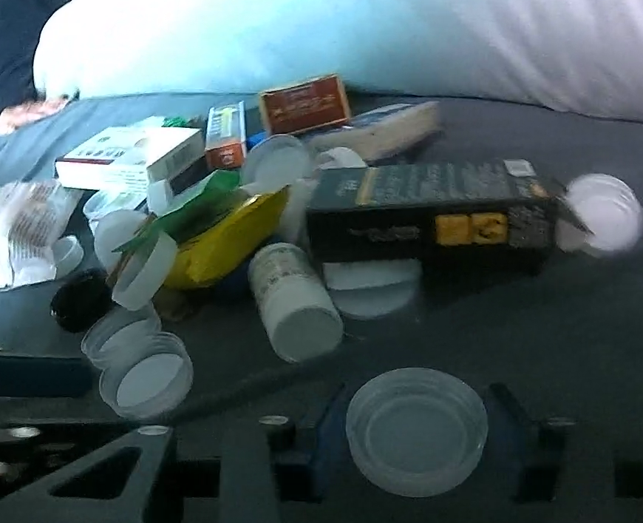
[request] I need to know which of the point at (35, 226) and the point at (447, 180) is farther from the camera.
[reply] point at (35, 226)
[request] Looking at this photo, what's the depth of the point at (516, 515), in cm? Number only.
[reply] 13.4
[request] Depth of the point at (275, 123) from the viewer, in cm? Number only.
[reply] 33.6
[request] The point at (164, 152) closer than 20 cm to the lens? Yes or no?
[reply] no
